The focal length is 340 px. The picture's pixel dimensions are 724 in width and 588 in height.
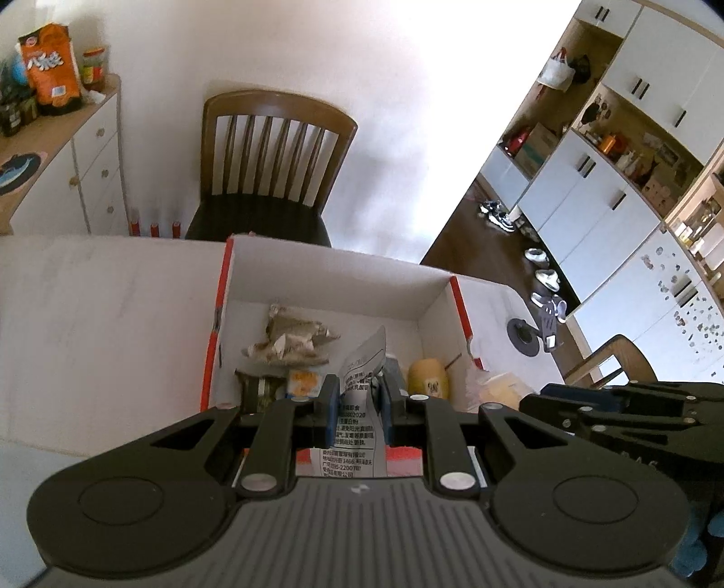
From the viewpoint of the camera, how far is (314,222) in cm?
111.6

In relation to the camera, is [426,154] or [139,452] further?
[426,154]

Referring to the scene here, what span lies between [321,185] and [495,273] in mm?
1328

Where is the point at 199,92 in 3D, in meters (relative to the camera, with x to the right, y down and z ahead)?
(-0.451, -0.640, 0.767)

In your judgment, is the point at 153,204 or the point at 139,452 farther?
the point at 153,204

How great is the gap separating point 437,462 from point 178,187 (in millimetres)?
1211

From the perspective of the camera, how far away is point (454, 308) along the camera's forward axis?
1.481 ft

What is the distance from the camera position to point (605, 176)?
4.930 feet

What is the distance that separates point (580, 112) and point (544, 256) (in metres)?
1.043

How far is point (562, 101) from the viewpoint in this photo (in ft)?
6.094

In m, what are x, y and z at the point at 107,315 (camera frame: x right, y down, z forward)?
(-0.324, -0.005, 0.370)

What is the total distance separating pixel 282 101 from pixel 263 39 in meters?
0.202

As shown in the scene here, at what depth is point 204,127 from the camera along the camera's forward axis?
2.756 feet

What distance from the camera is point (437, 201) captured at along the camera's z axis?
3.882 ft

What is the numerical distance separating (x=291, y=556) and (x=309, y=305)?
435 mm

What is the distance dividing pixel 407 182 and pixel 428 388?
87.9 cm

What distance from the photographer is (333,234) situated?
125.3 centimetres

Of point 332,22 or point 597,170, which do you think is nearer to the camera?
point 332,22

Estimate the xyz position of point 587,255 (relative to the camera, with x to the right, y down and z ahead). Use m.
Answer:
(1.274, -0.350, 1.644)

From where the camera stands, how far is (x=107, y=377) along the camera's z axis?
0.327 m

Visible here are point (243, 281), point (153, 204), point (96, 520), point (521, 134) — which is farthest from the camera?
point (521, 134)

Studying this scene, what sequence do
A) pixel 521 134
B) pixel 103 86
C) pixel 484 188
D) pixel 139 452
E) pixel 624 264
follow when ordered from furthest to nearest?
pixel 484 188
pixel 521 134
pixel 624 264
pixel 103 86
pixel 139 452

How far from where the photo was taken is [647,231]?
1.302 metres
